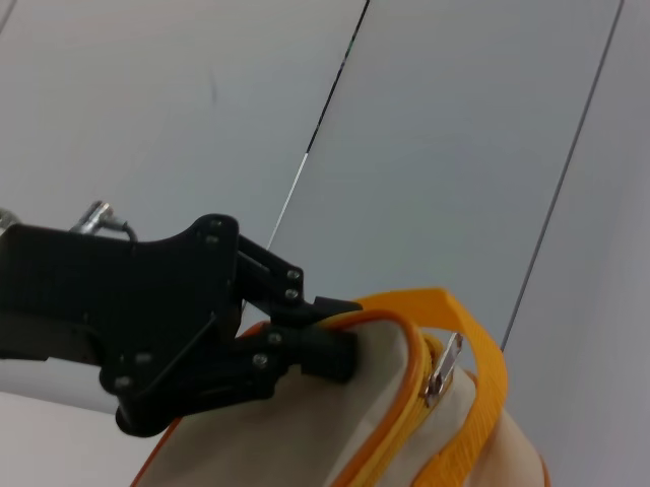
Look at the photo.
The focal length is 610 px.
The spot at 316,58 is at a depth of 87.6 centimeters.
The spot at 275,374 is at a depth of 19.4 centimeters.
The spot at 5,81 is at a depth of 65.8 centimeters.
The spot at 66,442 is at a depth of 63.5 centimeters.
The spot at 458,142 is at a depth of 70.5 centimeters.
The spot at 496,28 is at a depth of 72.3 centimeters.
